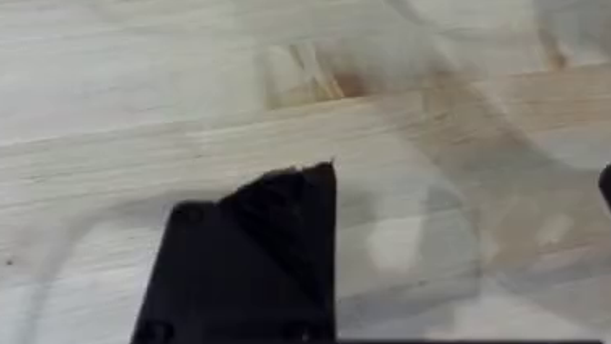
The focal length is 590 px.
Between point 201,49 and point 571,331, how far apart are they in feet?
1.10

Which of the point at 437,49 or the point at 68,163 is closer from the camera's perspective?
the point at 68,163

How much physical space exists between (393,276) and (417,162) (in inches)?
3.29

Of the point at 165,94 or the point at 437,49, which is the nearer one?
the point at 165,94

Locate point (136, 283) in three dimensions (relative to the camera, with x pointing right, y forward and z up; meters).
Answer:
(-0.109, 0.396, -0.072)

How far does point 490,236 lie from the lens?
426 millimetres

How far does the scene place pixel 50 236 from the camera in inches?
15.44

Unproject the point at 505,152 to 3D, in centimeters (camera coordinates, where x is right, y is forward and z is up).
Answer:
(15.0, 43.4, 1.5)

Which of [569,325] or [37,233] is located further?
[569,325]

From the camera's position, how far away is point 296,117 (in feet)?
1.37

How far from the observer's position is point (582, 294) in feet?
1.41

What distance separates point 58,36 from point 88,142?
77mm

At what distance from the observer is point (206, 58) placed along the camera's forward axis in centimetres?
41.5

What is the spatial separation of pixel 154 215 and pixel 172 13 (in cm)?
14.2

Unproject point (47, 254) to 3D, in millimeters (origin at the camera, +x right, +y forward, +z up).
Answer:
(-165, 391, -52)

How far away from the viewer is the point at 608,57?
0.45 m

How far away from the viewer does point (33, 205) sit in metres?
0.39

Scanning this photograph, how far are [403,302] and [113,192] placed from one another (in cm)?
21.0

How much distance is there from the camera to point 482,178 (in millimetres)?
430

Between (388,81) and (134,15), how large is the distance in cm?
18.6

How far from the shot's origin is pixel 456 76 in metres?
0.44
